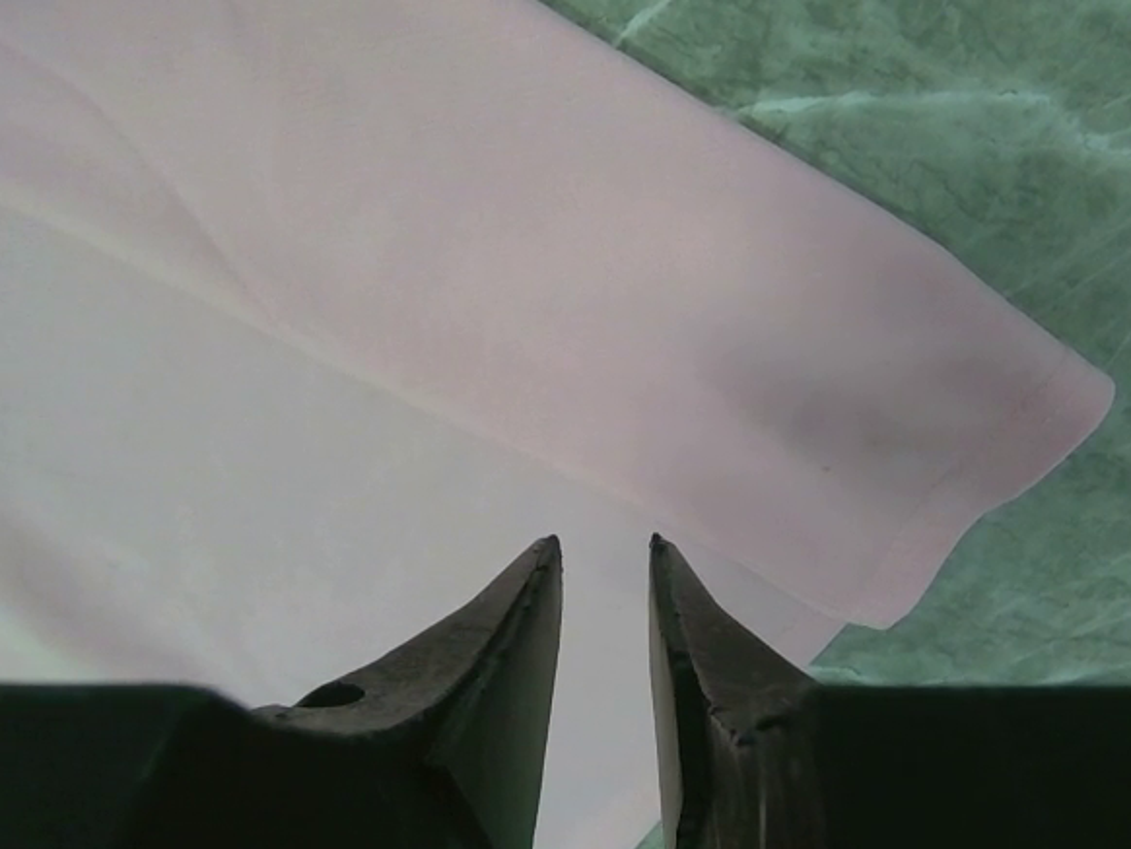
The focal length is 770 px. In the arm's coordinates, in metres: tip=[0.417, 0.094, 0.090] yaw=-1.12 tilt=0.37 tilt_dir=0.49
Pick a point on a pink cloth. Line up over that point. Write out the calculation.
Pink cloth: at (381, 292)
Spot straight below the gripper: (616, 397)
Error right in the picture ≈ -0.061 m
Error up in the picture ≈ 0.031 m
Picture right, in the arm's axes = (cos(yaw), sin(yaw)) = (cos(-1.12), sin(-1.12)) = (0.436, -0.900)
Picture up, in the arm's axes = (-sin(yaw), cos(yaw)) = (0.900, 0.436)
Move = error right · picture right + error up · picture up = -0.061 · (0.436, -0.900) + 0.031 · (0.900, 0.436) = (0.001, 0.068) m
Target = tip + move = (0.417, 0.094) + (0.001, 0.068) = (0.418, 0.162) m
Length of the move = √(0.001² + 0.068²) = 0.068 m
Lined up before moving (within 0.02 m)? 0.068 ≥ 0.02, so no
